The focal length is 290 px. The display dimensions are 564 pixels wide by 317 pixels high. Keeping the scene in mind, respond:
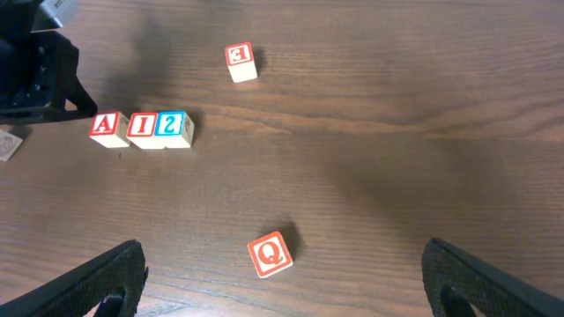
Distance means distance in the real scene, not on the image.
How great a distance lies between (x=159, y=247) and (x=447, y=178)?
0.959 ft

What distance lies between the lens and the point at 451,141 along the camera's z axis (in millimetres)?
295

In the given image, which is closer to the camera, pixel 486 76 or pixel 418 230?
pixel 418 230

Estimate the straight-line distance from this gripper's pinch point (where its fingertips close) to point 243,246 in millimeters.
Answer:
190

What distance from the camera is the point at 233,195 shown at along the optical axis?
295 mm

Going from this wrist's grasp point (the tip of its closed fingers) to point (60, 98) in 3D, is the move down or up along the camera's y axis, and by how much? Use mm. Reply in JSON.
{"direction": "up", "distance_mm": 82}

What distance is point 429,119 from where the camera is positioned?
30.7cm

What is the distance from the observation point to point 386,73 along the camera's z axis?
1.096 feet

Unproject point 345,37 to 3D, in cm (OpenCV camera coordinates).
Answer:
(8.3, -15.2, 36.0)

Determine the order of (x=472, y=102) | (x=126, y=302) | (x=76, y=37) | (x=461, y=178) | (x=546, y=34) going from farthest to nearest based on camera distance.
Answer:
(x=76, y=37), (x=546, y=34), (x=472, y=102), (x=461, y=178), (x=126, y=302)

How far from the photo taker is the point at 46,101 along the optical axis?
0.217m

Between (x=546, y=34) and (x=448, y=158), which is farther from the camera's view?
(x=546, y=34)

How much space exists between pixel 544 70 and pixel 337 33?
0.234m

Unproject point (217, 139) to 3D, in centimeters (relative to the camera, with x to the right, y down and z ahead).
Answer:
(-7.0, -2.0, 32.1)

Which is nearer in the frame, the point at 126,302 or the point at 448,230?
the point at 126,302

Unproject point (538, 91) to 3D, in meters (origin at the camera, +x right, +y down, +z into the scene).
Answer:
(0.282, -0.072, 0.308)

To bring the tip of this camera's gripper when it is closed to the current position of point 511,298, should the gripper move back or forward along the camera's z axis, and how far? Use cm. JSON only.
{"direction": "back", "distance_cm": 3.6}

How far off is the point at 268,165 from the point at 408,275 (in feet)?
0.546

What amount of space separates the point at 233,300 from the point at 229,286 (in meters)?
0.012

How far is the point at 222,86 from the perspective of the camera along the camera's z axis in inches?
13.71

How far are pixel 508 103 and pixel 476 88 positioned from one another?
0.116 feet

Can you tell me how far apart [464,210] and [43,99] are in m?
0.372

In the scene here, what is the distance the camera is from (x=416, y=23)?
0.359 metres

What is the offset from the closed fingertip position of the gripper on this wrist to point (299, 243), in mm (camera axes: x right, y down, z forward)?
(19, 47, 176)

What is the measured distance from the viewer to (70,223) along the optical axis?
11.78 inches

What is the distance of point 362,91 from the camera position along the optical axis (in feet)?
1.075

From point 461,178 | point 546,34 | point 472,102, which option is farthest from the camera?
point 546,34
